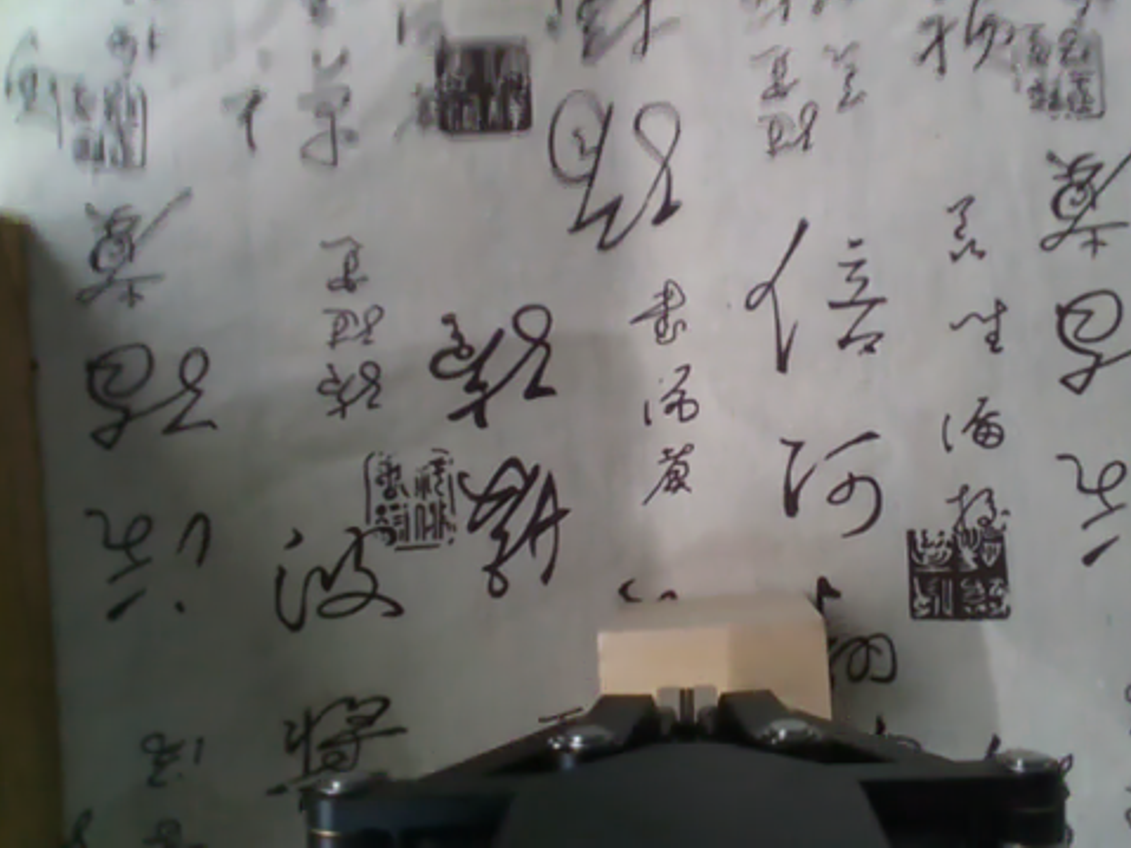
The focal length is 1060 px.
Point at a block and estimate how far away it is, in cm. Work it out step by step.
Position in the image: (711, 646)
Opposite edges: (598, 655), (827, 655)
Span in the image = 827 - 598 = 229 px
Physical span ≈ 5.9 cm
Depth = focal length * physical span / span in the image = 1060 * 5.9 / 229 = 27.3 cm
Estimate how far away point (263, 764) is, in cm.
32.9
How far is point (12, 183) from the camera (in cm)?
33.7
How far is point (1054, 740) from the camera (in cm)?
33.0
